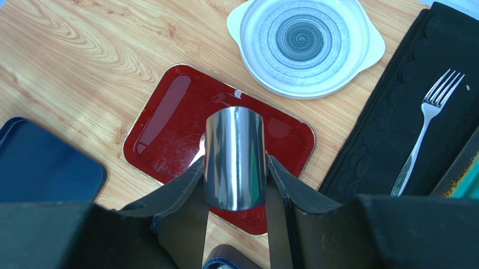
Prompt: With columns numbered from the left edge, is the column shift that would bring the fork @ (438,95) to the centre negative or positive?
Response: Negative

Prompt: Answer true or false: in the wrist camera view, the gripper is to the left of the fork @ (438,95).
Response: True

